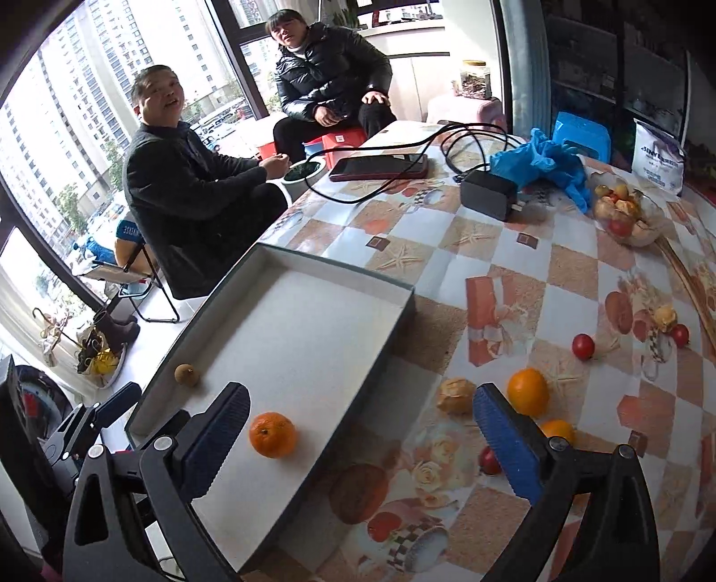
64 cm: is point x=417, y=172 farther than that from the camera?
no

